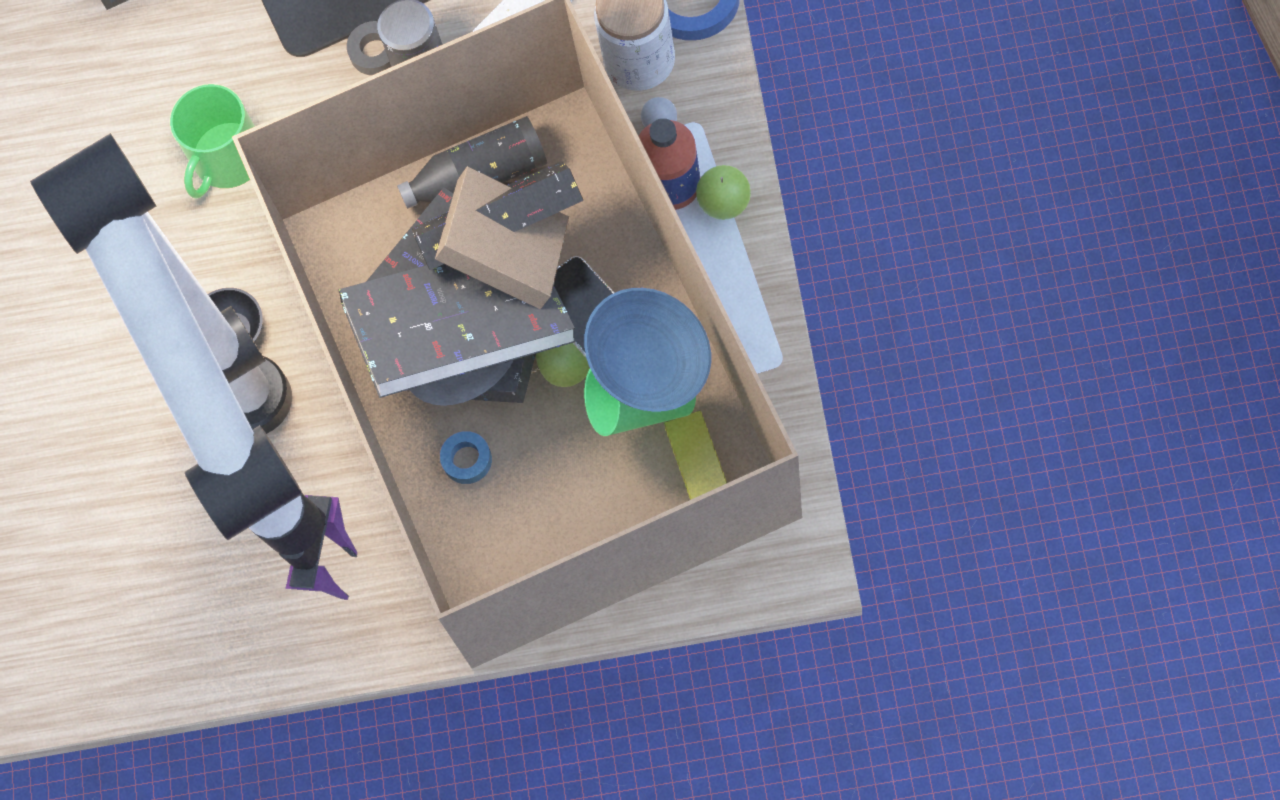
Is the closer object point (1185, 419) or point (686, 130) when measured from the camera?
point (686, 130)

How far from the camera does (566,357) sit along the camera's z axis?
2571mm

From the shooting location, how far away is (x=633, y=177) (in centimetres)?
266.4

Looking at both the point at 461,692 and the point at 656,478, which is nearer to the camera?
the point at 656,478

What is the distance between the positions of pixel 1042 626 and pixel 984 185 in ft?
2.305

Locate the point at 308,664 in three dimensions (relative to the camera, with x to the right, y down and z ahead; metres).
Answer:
(-0.366, 0.292, 2.545)

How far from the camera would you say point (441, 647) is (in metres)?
2.539

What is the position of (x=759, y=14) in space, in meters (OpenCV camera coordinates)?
(0.192, -0.619, 3.702)

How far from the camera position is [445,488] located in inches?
102.26

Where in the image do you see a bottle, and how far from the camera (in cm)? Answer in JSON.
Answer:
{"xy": [481, 155], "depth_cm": 266.6}

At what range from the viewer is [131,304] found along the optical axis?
1918 mm

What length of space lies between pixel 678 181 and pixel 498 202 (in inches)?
8.96

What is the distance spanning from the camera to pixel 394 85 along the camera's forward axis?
2567mm

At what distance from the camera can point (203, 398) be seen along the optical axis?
195.3 centimetres

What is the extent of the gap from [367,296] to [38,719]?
0.593 meters

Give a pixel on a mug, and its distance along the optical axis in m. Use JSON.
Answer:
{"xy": [210, 136], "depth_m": 2.773}

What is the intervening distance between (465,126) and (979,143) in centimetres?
114.6

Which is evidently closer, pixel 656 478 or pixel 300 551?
pixel 300 551

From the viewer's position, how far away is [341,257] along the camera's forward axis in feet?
8.876
